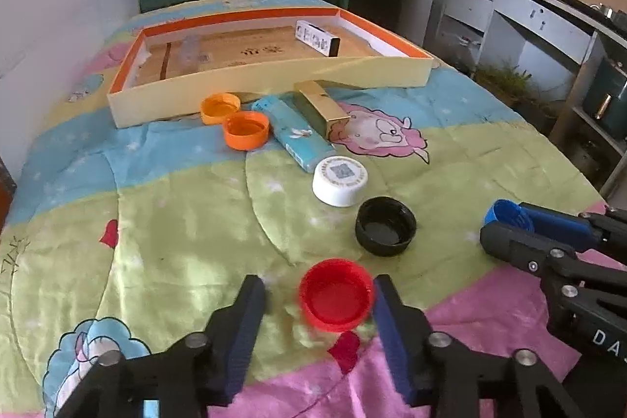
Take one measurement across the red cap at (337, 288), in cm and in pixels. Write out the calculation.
Real size ~ 3.0 cm
Opposite edges: (337, 258), (337, 332)
Size in pixels = 332 - 258 = 74 px
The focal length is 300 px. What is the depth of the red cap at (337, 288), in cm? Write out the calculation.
Distance = focal length * real size / size in pixels = 300 * 3.0 / 74 = 12.2 cm
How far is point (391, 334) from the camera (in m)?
0.09
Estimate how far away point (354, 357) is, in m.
0.11
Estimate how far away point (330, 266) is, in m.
0.12
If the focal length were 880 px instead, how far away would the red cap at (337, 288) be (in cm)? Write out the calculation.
Distance = focal length * real size / size in pixels = 880 * 3.0 / 74 = 35.7 cm
